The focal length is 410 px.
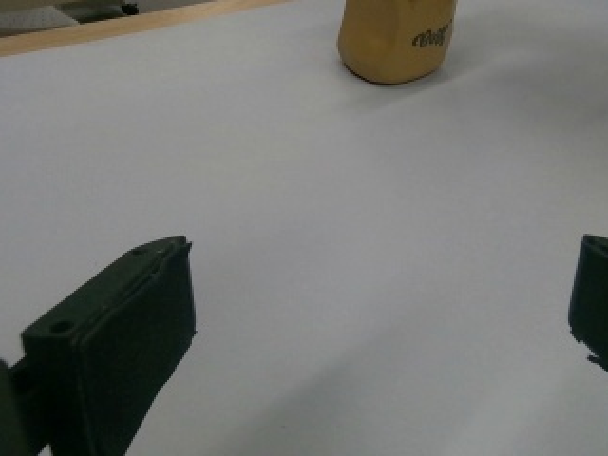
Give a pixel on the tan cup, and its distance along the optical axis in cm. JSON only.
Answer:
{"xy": [396, 38], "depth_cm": 27.2}

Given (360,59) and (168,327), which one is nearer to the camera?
(168,327)

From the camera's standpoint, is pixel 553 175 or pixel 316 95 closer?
pixel 553 175

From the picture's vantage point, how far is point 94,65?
31.2 centimetres

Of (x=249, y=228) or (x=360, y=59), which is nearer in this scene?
(x=249, y=228)

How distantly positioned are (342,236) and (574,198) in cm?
13.3

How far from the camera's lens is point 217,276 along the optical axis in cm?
17.9

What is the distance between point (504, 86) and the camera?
30.2 cm

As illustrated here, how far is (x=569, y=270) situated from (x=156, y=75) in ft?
0.95

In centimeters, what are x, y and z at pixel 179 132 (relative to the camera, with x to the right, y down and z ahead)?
(-7.4, -5.8, 25.4)

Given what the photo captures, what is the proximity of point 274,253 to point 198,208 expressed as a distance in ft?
0.16

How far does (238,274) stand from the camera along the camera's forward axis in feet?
0.59

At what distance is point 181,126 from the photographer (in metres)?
0.26

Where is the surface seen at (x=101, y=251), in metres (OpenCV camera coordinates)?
(-0.089, 0.010, 0.189)

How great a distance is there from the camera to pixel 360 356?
0.503ft

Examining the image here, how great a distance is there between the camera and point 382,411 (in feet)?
0.46

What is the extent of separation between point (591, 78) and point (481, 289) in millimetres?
258

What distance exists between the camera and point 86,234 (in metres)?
0.20
